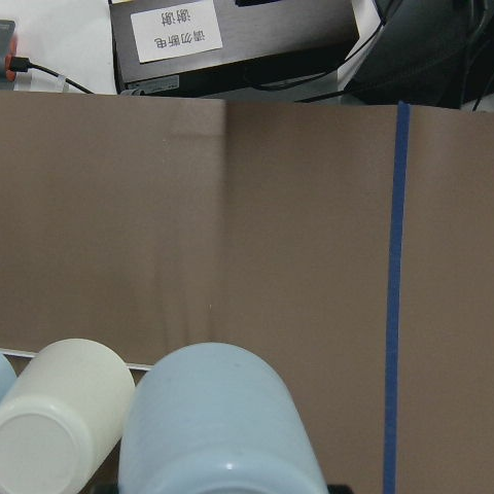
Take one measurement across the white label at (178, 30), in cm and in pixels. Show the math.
True size ≈ 8.0 cm
Opposite edges: (135, 39), (217, 23)
Apparent size = √((217 − 135)² + (39 − 23)²) = 84 px
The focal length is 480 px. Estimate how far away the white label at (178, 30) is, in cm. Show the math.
Depth = focal length × true size ÷ apparent size = 480 × 8.0 ÷ 84 = 45.7 cm
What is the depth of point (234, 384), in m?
0.162
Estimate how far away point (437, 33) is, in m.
0.472
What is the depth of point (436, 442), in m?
0.384
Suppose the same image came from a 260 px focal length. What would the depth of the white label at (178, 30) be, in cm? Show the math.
Depth = focal length × true size ÷ apparent size = 260 × 8.0 ÷ 84 = 24.8 cm
